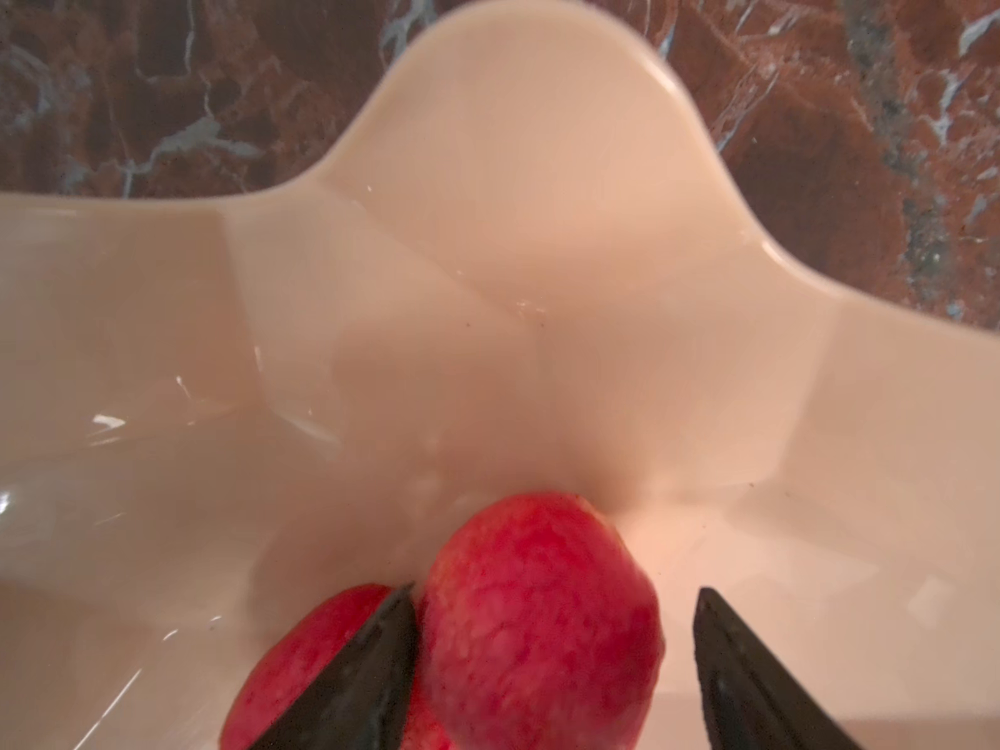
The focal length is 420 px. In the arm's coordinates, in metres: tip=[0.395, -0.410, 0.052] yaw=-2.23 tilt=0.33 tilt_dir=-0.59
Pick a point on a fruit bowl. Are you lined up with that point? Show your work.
Fruit bowl: pixel (862, 480)
Spot straight below the gripper: (550, 616)
Error right in the image ≈ 0.063 m
Error up in the image ≈ 0.031 m
Image right, in the arm's axes = (cos(yaw), sin(yaw)) = (cos(-2.23), sin(-2.23)) = (-0.612, -0.790)
Image up, in the arm's axes = (-sin(yaw), cos(yaw)) = (0.790, -0.612)
Move = error right × image right + error up × image up = 0.063 × (-0.612, -0.790) + 0.031 × (0.790, -0.612) = (-0.014, -0.069) m
Goal = tip + move = (0.395, -0.410) + (-0.014, -0.069) = (0.381, -0.479) m
Length of the move = √((-0.014)² + (-0.069)²) = 0.070 m
Lined up (within 0.02 m)? 0.070 ≥ 0.02, so no
